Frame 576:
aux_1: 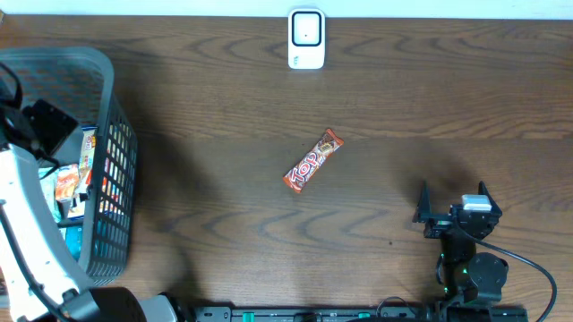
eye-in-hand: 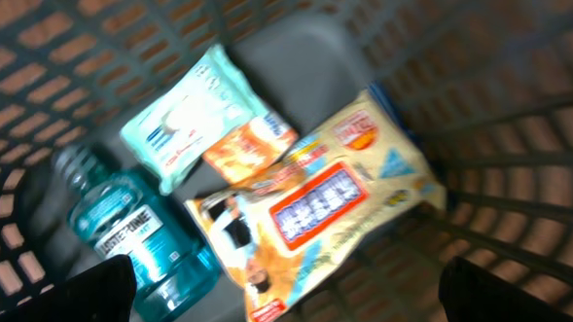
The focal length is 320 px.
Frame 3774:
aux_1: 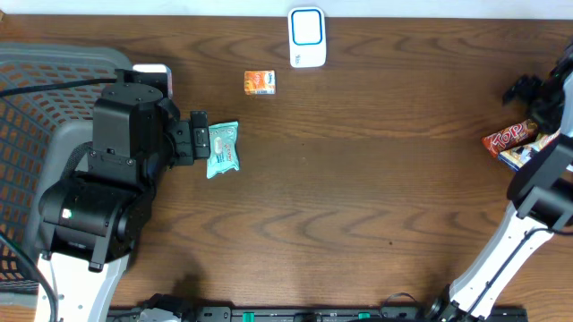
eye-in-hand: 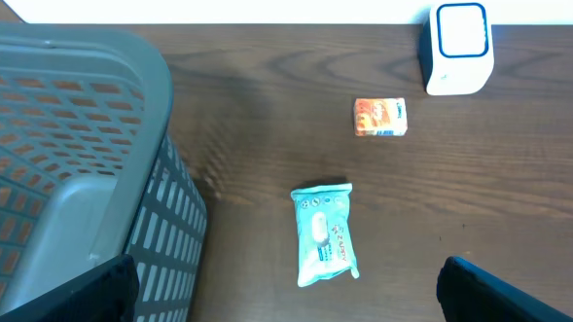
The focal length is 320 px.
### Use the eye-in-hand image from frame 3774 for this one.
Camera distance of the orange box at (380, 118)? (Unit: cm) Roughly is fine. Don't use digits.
Forty-seven centimetres

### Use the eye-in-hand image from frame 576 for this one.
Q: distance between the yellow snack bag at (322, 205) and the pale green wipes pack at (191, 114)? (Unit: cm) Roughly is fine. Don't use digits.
Fourteen centimetres

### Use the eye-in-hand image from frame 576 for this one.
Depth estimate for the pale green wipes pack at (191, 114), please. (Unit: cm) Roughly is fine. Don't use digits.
Twenty-seven centimetres

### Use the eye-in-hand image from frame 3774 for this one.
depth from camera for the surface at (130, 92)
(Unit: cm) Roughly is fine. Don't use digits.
Twenty-five centimetres

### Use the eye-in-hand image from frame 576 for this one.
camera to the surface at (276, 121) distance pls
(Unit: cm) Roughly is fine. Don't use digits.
Twenty-eight centimetres

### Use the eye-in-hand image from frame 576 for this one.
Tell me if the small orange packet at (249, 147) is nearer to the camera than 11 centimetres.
No

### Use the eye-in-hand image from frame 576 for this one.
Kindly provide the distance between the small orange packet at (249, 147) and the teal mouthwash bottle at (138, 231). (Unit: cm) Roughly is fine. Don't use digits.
Twelve centimetres

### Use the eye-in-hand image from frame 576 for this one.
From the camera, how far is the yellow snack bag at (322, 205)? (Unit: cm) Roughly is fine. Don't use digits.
Twenty-seven centimetres

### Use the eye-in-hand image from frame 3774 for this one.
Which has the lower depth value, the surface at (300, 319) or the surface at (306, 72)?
The surface at (300, 319)

